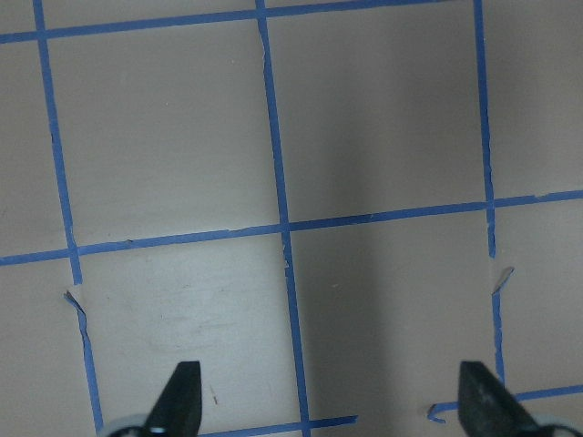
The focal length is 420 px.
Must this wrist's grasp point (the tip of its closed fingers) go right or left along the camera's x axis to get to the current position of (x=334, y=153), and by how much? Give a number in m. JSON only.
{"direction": "right", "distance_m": 0.033}

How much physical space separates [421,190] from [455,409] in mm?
271

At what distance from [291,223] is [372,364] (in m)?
0.20

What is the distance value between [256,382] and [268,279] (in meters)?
0.13

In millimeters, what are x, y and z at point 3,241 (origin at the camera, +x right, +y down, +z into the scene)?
(-328, 27, 471)

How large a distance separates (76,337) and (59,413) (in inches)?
3.73

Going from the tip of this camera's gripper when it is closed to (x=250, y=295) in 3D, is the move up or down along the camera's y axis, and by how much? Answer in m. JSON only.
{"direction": "down", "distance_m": 0.032}

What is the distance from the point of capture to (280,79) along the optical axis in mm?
471

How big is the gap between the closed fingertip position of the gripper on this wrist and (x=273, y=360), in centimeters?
35.6

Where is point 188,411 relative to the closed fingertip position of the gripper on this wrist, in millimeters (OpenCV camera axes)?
(-44, 0, -33)

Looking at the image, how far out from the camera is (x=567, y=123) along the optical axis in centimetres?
49.1

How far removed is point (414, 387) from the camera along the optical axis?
508 millimetres

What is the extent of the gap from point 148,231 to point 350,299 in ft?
0.80

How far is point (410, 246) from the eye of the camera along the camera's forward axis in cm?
49.4

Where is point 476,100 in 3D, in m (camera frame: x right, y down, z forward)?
(0.208, -0.135, 0.483)

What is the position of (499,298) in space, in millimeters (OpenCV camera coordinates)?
(244, 96, 504)

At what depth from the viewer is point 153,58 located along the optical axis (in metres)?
0.46

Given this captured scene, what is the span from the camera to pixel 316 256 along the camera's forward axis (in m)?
0.49

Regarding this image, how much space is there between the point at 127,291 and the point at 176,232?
0.290ft

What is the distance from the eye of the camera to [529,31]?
1.573 feet

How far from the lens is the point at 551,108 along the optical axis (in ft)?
1.60

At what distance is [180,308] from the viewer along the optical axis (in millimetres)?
487
